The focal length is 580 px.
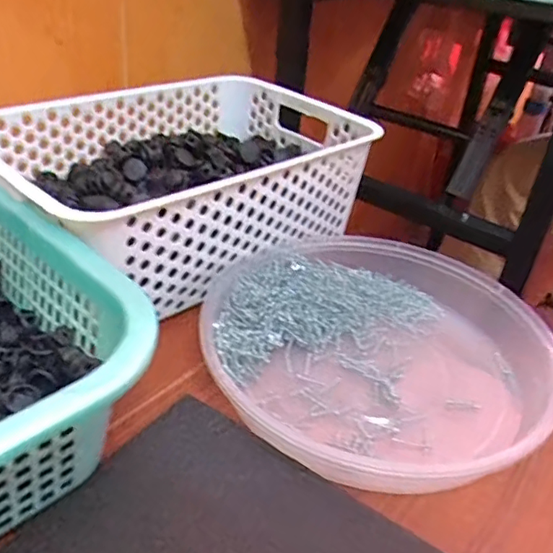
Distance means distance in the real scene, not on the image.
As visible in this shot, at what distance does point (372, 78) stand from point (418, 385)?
1.591ft

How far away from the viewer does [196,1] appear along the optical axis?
27.00 inches

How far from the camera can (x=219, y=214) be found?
40.3cm

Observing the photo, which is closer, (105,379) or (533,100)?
(105,379)

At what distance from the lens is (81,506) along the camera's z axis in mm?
293

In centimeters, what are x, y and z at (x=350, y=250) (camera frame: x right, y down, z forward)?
(6.3, -2.2, 49.2)

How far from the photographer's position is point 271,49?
28.45 inches

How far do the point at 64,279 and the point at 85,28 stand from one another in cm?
34.5

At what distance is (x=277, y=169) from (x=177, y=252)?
3.81 inches

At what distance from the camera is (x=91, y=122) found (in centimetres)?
51.4

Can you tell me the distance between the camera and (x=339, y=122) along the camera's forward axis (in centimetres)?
53.2

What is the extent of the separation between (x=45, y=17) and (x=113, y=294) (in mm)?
378

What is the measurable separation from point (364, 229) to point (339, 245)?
282 millimetres

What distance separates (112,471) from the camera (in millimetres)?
314

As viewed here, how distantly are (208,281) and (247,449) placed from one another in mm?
145

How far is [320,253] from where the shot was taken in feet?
1.605

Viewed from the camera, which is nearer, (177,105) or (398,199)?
(177,105)

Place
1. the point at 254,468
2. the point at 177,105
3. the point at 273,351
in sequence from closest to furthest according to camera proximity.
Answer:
the point at 254,468, the point at 273,351, the point at 177,105

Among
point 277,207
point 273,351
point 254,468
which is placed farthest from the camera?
point 277,207

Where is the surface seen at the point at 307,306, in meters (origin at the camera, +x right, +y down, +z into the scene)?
(0.023, 0.022, 0.431)

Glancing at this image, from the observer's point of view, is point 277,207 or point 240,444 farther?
point 277,207

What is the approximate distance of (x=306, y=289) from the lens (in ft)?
1.468

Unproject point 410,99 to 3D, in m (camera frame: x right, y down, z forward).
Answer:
(0.479, -0.635, 2.073)
